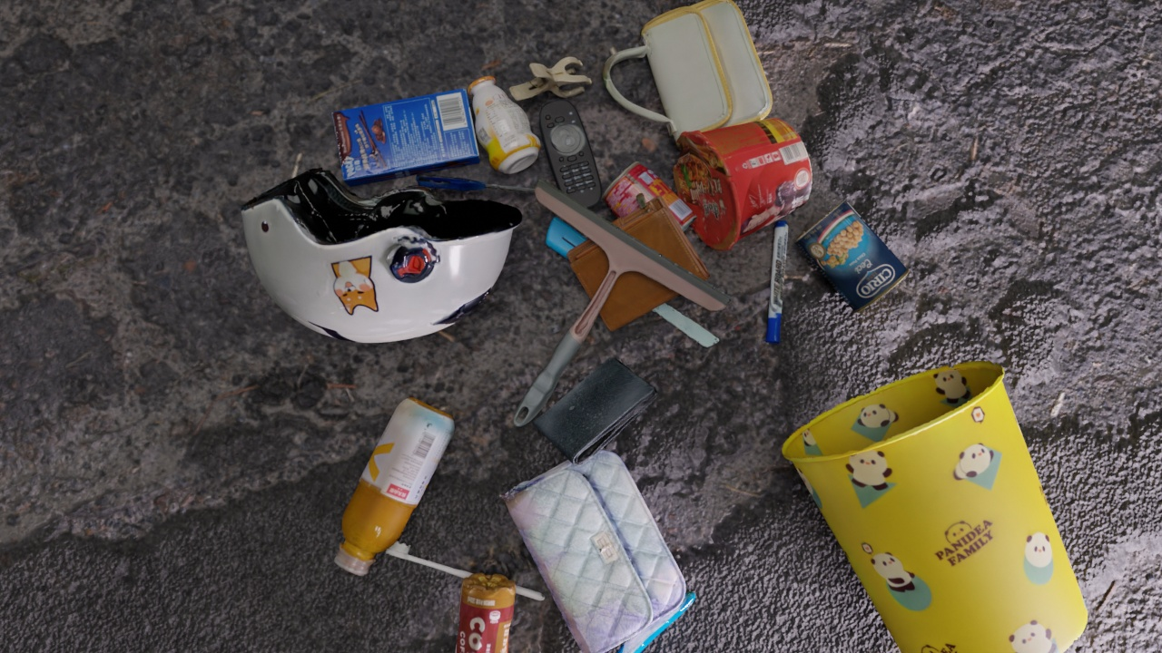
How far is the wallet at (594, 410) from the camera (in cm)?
90.7
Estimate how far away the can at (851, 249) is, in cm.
95.2
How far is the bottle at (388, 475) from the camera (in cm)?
88.9
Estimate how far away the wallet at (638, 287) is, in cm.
92.0
